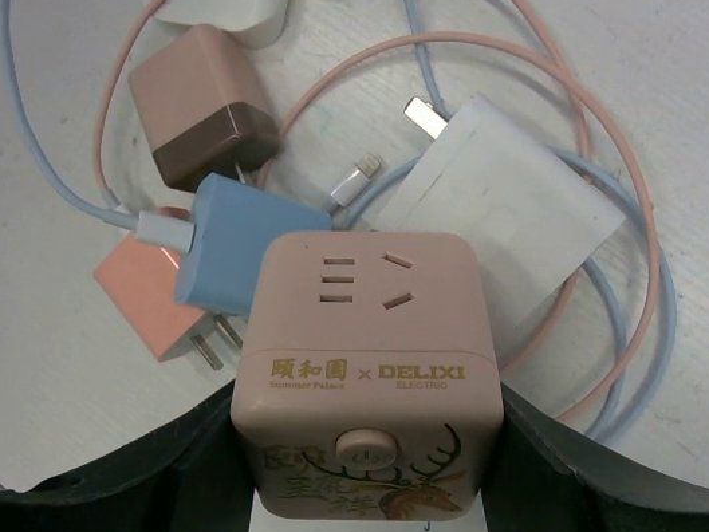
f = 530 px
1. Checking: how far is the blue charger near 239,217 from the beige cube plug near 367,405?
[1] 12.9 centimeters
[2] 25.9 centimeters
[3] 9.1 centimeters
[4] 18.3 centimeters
3
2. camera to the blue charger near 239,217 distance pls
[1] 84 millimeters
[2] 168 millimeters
2
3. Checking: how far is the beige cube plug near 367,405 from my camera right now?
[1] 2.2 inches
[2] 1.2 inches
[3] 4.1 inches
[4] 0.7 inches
3
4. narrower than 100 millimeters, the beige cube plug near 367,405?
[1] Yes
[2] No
1
